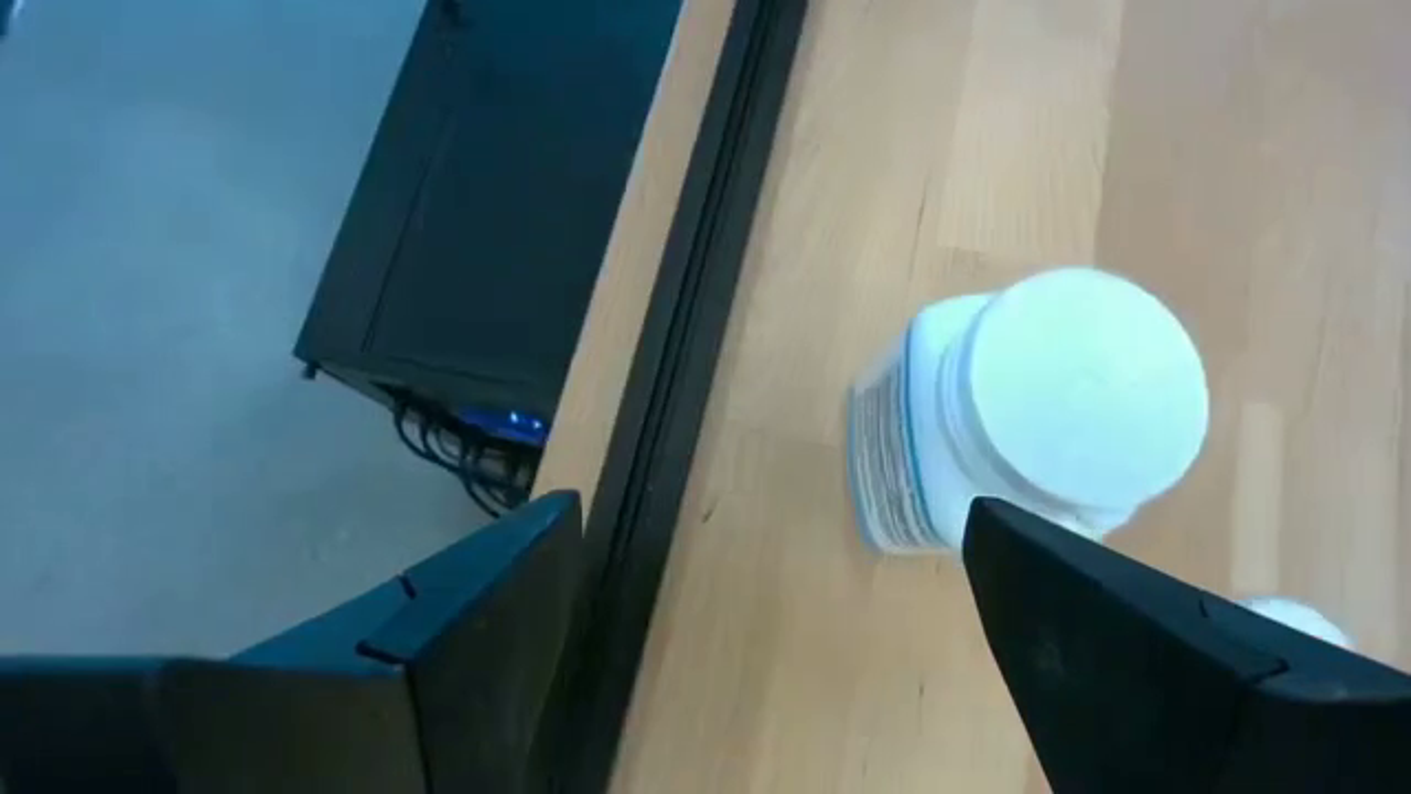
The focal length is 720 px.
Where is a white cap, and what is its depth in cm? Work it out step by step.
Position in the image: (1090, 395)
Edge pixels: (968, 389), (1207, 389)
Size in pixels = 1207 - 968 = 239 px
Actual size ≈ 3.8 cm
Distance from the camera = focal length × actual size / size in pixels = 720 × 3.8 / 239 = 11.4 cm
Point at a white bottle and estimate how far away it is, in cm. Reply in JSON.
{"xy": [1030, 404], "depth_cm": 10.7}
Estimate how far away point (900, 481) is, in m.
0.142
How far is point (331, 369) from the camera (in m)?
0.555
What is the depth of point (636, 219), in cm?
19.5
